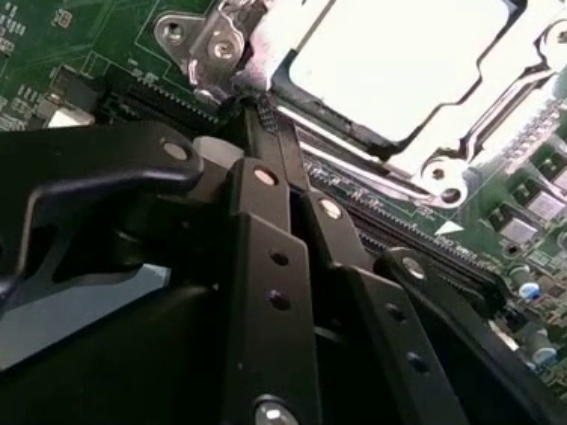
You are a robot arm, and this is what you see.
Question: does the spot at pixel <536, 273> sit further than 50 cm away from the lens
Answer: no

